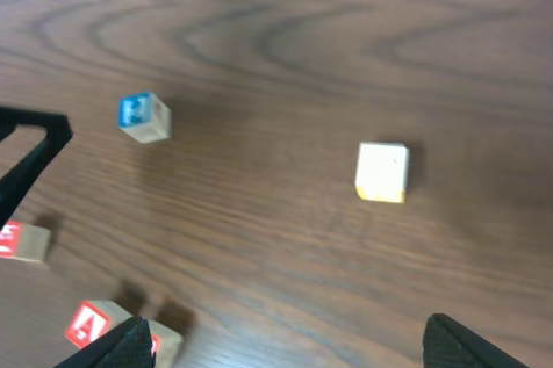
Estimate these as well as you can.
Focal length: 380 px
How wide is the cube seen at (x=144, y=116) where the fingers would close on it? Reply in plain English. I'd say 4.2 cm.
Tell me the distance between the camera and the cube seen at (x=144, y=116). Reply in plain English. Estimated at 31.1 cm.
